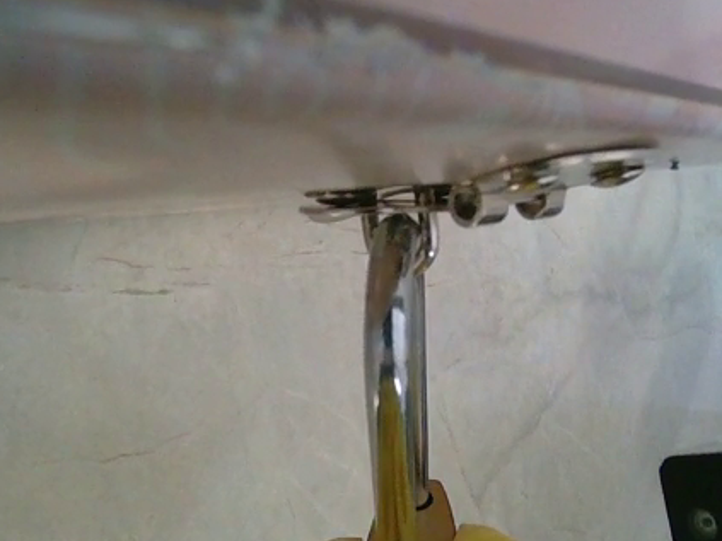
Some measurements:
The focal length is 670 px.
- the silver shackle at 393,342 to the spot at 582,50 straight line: 3.4 centimetres
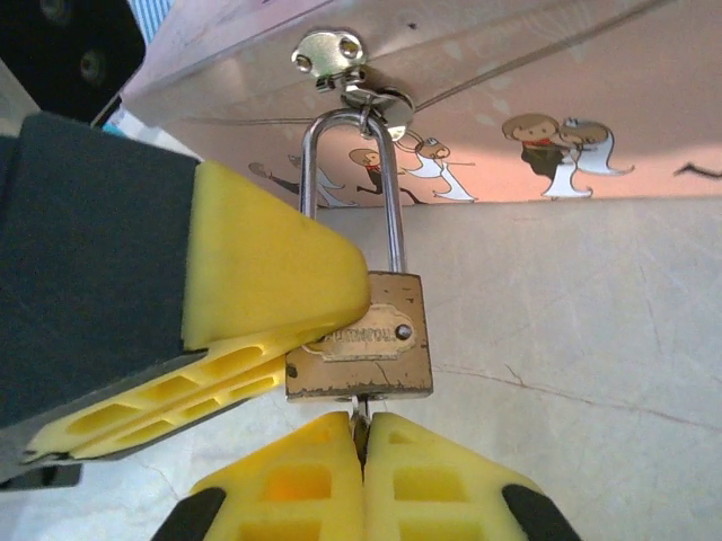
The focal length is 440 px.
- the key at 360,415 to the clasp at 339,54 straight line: 8.6 centimetres
